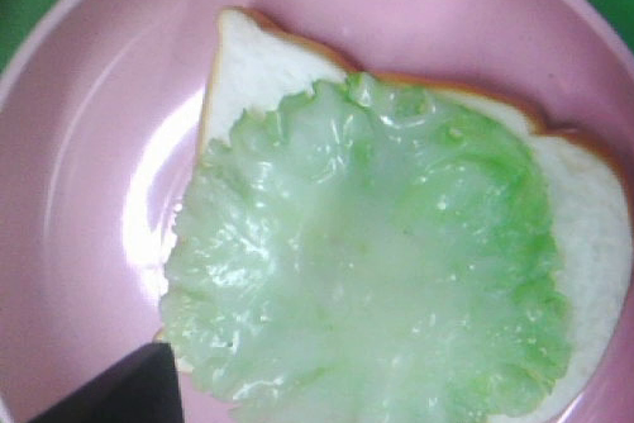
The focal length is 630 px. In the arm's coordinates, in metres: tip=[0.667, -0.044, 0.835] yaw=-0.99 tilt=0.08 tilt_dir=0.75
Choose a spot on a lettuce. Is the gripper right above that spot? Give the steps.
Lettuce: pixel (367, 285)
Where the gripper would land: (403, 265)
Gap right in the image ≈ -0.010 m
Gap up in the image ≈ -0.006 m
Image right, in the arm's axes = (cos(yaw), sin(yaw)) = (cos(-0.99), sin(-0.99)) = (0.549, -0.836)
Image up, in the arm's axes = (-sin(yaw), cos(yaw)) = (0.836, 0.549)
Move = gap right · image right + gap up · image up = -0.010 · (0.549, -0.836) + (-0.006) · (0.836, 0.549) = (-0.011, 0.005) m
Goal = tip + move = (0.667, -0.044) + (-0.011, 0.005) = (0.656, -0.039) m
Length of the move = √((-0.011)² + 0.005²) = 0.012 m
Lined up (within 0.02 m)? 0.012 < 0.02, so yes
